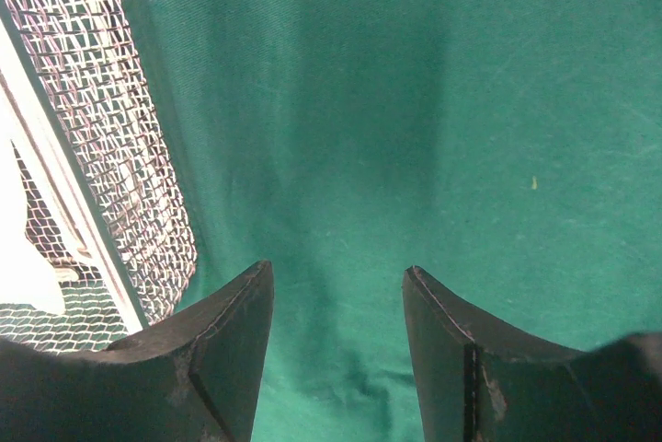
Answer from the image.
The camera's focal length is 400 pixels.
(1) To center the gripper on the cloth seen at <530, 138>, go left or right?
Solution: Right
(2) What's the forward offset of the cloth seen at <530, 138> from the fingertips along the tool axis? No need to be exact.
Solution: 46 mm
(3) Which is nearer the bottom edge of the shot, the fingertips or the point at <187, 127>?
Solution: The fingertips
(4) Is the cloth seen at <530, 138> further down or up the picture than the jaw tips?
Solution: Up
